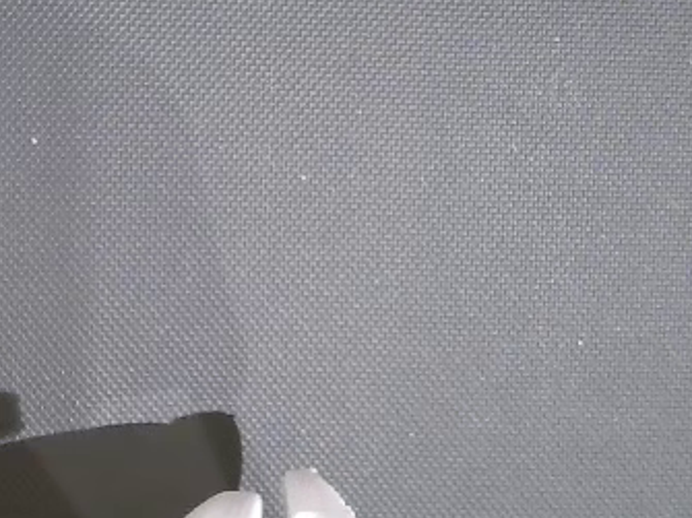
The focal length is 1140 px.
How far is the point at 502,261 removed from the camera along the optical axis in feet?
0.450

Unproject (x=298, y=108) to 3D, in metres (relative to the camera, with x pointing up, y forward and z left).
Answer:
(0.018, 0.134, 0.006)

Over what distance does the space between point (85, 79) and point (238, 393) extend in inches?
1.63

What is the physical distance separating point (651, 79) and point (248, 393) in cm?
6.3

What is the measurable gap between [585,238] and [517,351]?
16 mm

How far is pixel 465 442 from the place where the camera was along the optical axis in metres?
0.138

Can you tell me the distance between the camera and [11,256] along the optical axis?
13.0 centimetres

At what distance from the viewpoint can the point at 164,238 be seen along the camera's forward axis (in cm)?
13.3

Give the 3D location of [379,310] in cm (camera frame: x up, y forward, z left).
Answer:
(-0.6, 13.6, -0.4)

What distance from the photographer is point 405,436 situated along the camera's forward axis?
0.449 feet

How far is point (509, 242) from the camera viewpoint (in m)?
0.137

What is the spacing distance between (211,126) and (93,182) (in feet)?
0.051

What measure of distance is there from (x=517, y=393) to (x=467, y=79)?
39 millimetres

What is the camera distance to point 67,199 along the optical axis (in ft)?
0.429

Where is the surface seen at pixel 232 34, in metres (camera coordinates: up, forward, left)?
(0.027, 0.132, 0.013)

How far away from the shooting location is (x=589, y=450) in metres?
0.140

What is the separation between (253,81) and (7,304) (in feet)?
0.130

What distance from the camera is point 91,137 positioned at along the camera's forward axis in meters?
0.131
